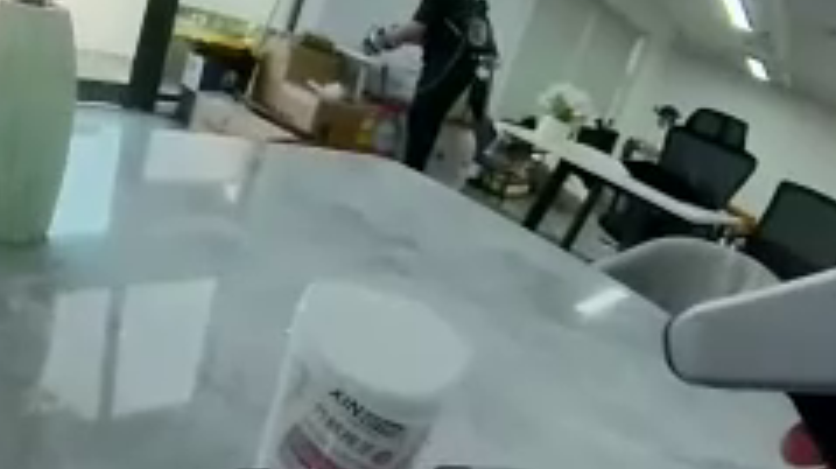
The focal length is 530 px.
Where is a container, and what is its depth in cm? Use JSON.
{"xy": [365, 407], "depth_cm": 14.0}
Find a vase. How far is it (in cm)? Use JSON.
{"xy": [22, 120], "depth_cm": 23.1}
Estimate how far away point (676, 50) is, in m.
6.287
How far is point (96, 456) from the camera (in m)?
0.164
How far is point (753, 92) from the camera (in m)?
5.630
